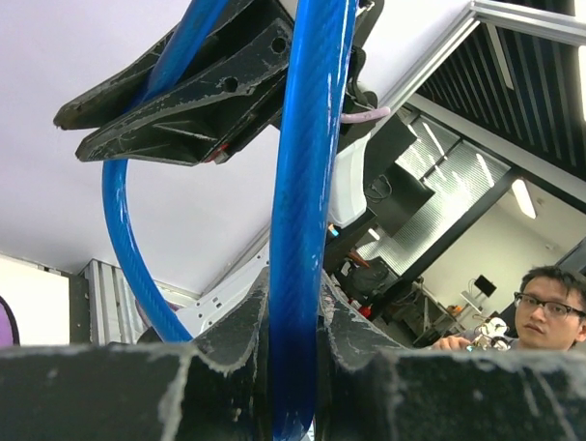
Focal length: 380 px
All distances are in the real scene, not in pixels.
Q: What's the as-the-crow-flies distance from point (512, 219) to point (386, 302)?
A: Close to 156 cm.
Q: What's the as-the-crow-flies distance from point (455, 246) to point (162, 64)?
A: Close to 426 cm.
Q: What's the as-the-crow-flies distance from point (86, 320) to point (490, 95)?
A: Close to 365 cm.
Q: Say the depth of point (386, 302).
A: Approximately 403 cm.
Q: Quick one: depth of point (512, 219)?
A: It's roughly 383 cm from the lens.
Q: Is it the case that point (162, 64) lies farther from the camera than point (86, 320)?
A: no
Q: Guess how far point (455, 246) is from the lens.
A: I'd estimate 402 cm.
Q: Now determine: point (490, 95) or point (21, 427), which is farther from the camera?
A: Looks like point (490, 95).
